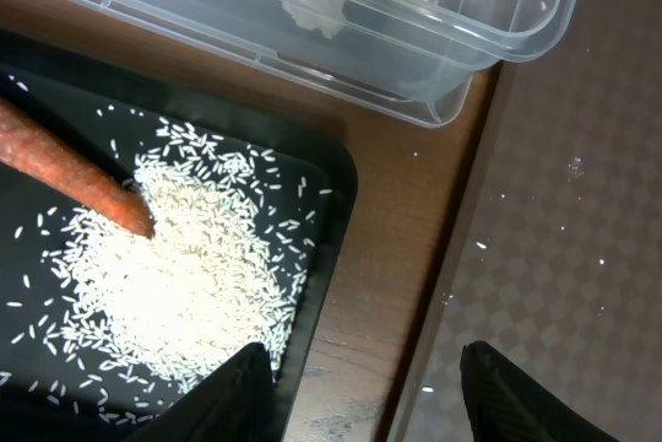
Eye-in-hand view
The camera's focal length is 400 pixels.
1. How do I reposition the tool tip sideways and up or down so it's aimed at the shallow black rectangular tray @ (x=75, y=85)?
Left: 153mm, then up: 45mm
2. Would moving the gripper 70mm in its pointing direction leave it still before the carrot?
Yes
3. If the gripper were to line up with the carrot, would it shift left or right?
Left
4. From where this photo was taken, how far away is the shallow black rectangular tray?
About 210mm
